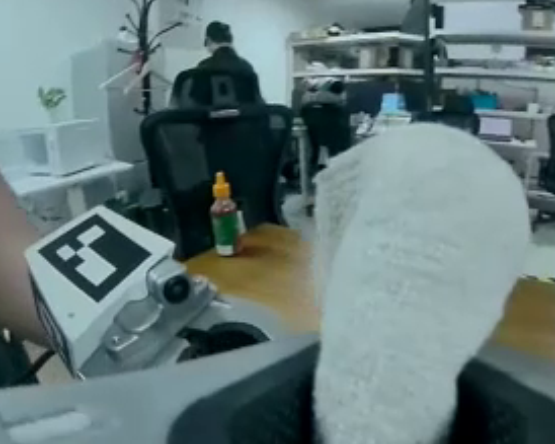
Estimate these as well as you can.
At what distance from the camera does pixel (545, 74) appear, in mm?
around 1872 millimeters
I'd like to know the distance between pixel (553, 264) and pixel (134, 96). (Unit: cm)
around 306.7 centimeters
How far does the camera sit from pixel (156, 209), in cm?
around 126.8 centimeters
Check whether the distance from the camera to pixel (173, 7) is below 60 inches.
no
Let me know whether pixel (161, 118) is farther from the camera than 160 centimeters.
no
